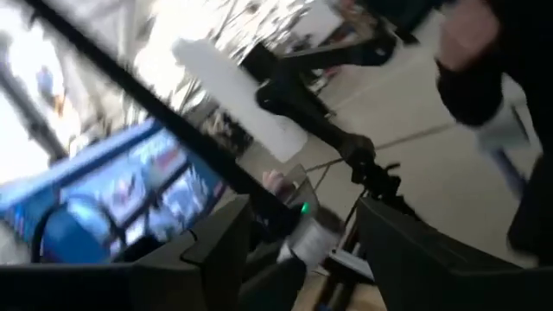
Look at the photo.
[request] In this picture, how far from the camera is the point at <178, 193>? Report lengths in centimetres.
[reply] About 96.5 centimetres.
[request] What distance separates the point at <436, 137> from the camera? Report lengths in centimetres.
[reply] About 224.0 centimetres.
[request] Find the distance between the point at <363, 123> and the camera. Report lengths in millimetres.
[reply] About 3475 millimetres.
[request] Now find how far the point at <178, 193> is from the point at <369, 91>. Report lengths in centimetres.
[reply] About 362.3 centimetres.
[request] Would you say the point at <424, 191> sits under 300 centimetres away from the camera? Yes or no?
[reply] Yes.
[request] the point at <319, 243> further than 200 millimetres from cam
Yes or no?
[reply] Yes.
